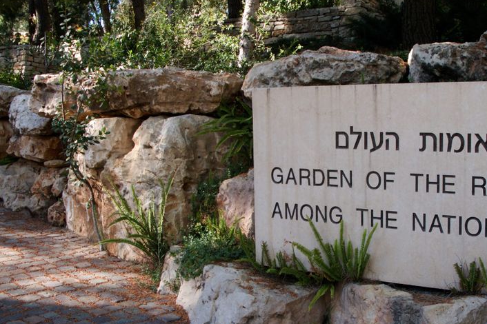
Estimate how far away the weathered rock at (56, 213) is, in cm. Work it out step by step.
Opposite edges: (58, 200), (58, 226)
True size: about 34.2 cm
Apparent size = 226 - 200 = 26 px
Focal length: about 600 px
Depth = focal length * true size / apparent size = 600 * 34.2 / 26 = 789.2 cm
